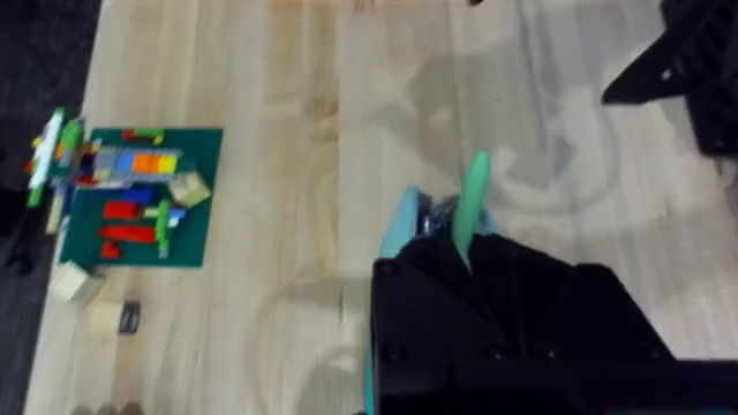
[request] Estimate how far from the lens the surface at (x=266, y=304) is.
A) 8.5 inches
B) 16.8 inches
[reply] B)
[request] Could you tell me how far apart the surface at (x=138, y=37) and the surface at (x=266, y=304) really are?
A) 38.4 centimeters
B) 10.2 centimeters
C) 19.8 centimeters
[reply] A)
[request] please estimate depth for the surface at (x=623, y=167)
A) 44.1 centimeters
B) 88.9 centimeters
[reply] A)
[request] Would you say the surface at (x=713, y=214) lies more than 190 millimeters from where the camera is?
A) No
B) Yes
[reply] B)
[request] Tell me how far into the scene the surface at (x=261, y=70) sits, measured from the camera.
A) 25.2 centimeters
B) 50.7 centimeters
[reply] B)
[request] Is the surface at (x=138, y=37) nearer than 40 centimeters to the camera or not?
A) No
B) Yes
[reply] A)
